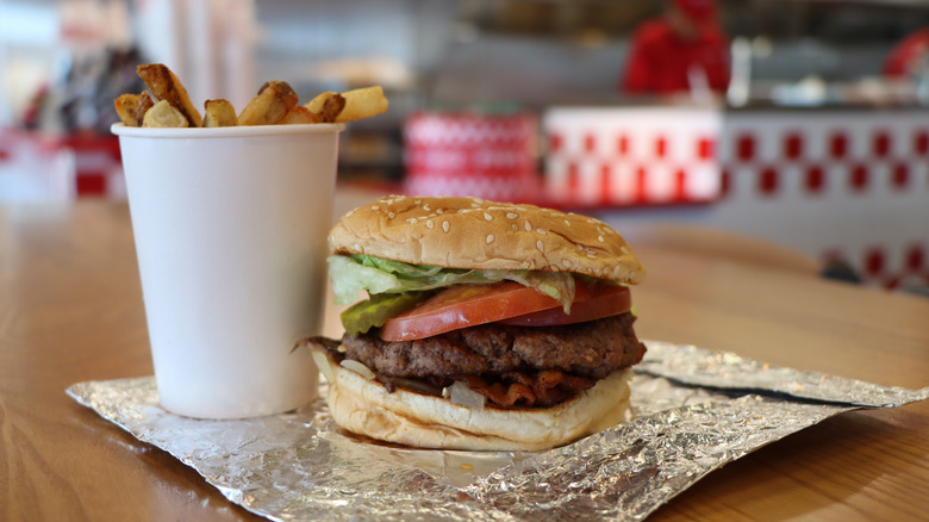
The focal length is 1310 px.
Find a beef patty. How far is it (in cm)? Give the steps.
Pixel: (504, 350)
Endpoints: (347, 355), (642, 346)
Size in pixels = √((642 - 347)² + (355 - 346)²) = 295 px
Actual size ≈ 10.4 cm
Distance = focal length · actual size / size in pixels = 1310 · 10.4 / 295 = 46.2 cm
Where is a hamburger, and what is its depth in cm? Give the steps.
Pixel: (478, 324)
Endpoints: (304, 341), (633, 331)
Size in pixels = √((633 - 304)² + (341 - 331)²) = 329 px
Actual size ≈ 11.5 cm
Distance = focal length · actual size / size in pixels = 1310 · 11.5 / 329 = 45.8 cm
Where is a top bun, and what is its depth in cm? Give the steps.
Pixel: (484, 236)
Endpoints: (336, 224), (631, 250)
Size in pixels = √((631 - 336)² + (250 - 224)²) = 296 px
Actual size ≈ 10.2 cm
Distance = focal length · actual size / size in pixels = 1310 · 10.2 / 296 = 45.1 cm
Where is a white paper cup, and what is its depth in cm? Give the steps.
Pixel: (231, 260)
Endpoints: (229, 129), (236, 417)
Size in pixels = √((236 - 229)² + (417 - 129)²) = 288 px
Actual size ≈ 10.2 cm
Distance = focal length · actual size / size in pixels = 1310 · 10.2 / 288 = 46.4 cm
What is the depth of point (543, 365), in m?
0.460
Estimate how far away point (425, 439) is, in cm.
45.5
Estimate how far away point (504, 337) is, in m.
0.461
